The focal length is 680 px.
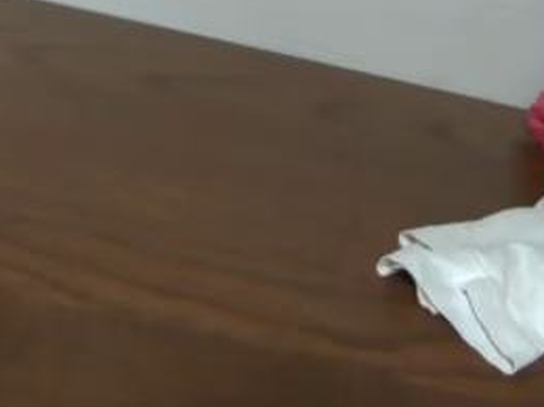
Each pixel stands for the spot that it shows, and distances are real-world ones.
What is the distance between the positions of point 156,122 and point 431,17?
263 mm

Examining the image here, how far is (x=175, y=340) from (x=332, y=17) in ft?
1.20

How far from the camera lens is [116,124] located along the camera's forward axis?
0.47 meters

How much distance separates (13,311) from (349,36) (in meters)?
0.39

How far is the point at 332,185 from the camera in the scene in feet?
1.50

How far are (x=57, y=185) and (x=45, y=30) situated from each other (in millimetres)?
222

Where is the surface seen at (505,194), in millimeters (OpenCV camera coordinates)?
(168, -7, 486)

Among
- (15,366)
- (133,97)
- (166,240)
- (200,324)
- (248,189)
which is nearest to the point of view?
(15,366)

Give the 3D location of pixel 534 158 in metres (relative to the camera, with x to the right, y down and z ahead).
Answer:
(0.211, -0.037, 0.541)

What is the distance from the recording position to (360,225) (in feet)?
1.39

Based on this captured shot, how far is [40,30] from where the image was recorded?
1.853ft

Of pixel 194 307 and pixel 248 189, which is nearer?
pixel 194 307

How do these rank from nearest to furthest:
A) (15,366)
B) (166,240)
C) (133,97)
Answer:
(15,366)
(166,240)
(133,97)

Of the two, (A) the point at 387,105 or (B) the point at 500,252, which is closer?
(B) the point at 500,252

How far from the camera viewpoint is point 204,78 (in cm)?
54.7

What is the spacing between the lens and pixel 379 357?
0.34m

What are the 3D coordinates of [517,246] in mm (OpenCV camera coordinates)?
(147, 25, 407)

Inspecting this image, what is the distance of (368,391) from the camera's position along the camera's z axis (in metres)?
0.32

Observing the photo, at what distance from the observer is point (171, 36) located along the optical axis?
60.6cm

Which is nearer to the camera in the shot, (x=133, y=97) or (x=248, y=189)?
(x=248, y=189)

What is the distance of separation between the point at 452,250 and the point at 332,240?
2.74 inches

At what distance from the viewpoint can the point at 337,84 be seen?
0.58m

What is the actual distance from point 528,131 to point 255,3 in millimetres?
264
